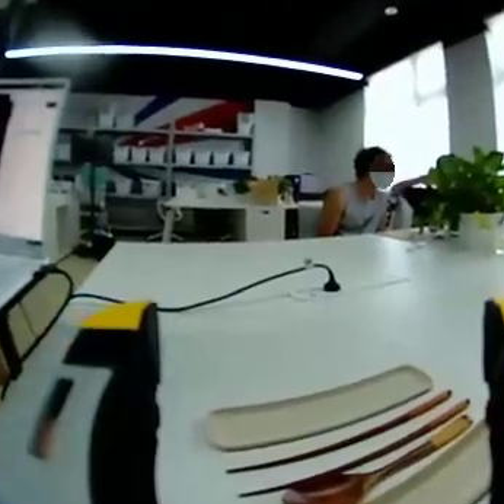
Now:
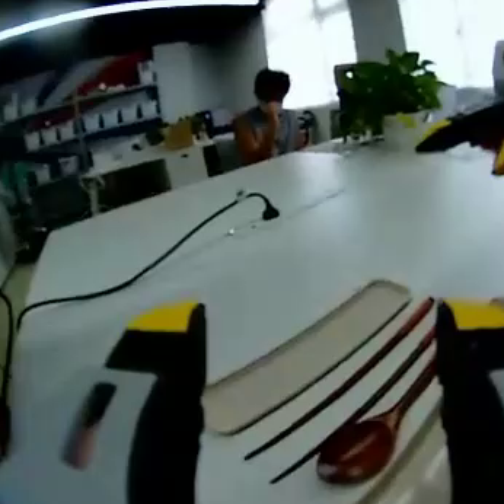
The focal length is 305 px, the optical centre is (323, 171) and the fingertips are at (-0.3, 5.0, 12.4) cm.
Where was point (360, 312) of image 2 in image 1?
[380, 389]
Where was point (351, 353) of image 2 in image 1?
[359, 419]
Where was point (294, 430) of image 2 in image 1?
[283, 464]
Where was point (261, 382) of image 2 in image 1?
[269, 419]
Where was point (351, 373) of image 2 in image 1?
[352, 435]
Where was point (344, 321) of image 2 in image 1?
[363, 392]
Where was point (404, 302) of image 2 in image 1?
[423, 389]
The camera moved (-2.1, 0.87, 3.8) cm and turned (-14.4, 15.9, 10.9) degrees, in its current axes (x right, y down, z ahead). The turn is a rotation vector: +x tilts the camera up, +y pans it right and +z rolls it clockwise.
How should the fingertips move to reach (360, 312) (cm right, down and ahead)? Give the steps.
Same point in image 1: (380, 389)
Lens distortion: too large to triangulate
Depth: about 29.3 cm
Right of the camera: about 3.9 cm
Down from the camera: about 14.8 cm
Offset = (right, down, depth) - fingertips = (3.9, 14.8, 29.3) - (-0.3, 5.0, 12.4) = (4.2, 9.8, 16.9) cm
Would closing now pinch that exact spot? no
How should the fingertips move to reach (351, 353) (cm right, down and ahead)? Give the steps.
Same point in image 1: (359, 419)
Lens distortion: too large to triangulate
Depth: about 23.9 cm
Right of the camera: about 2.6 cm
Down from the camera: about 16.4 cm
Offset = (right, down, depth) - fingertips = (2.6, 16.4, 23.9) - (-0.3, 5.0, 12.4) = (2.9, 11.4, 11.5) cm
Would closing now pinch that exact spot? no
